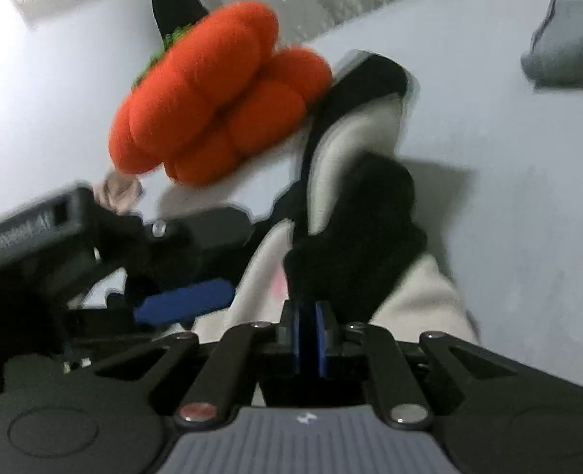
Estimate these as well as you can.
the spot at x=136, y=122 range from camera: 0.442 meters
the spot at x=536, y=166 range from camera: 0.194 meters
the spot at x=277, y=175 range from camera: 0.429 meters
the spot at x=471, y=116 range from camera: 0.280 meters
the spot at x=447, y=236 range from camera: 0.204 meters
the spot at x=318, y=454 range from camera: 0.048 meters
